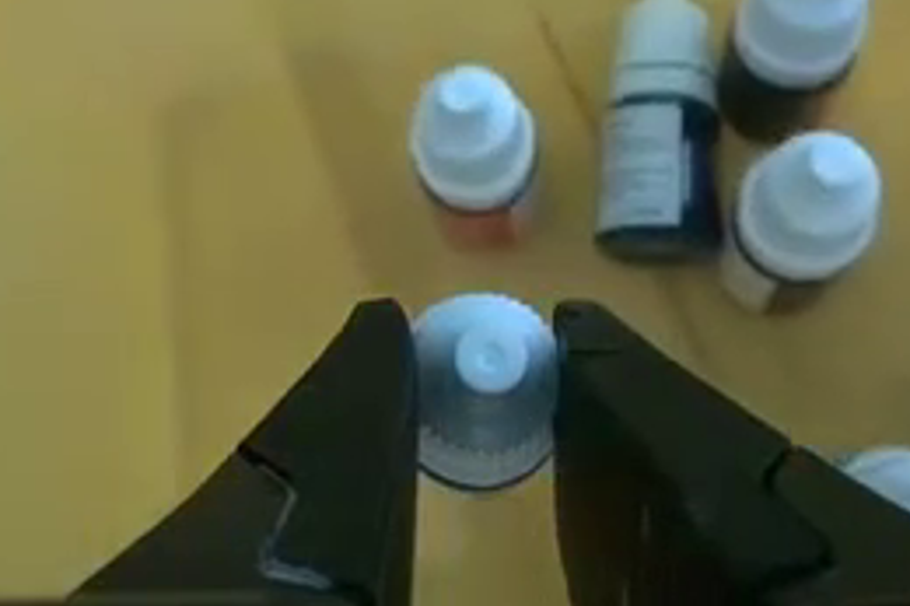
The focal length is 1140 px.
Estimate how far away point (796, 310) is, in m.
0.181
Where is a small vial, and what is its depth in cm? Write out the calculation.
Location: (806, 201)
Edges: (748, 172), (844, 269)
Size in pixels = √((844 - 748)² + (269 - 172)²) = 136 px
Actual size ≈ 1.8 cm
Distance = focal length · actual size / size in pixels = 1140 · 1.8 / 136 = 15.1 cm
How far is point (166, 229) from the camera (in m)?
0.202
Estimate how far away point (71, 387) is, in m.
0.195
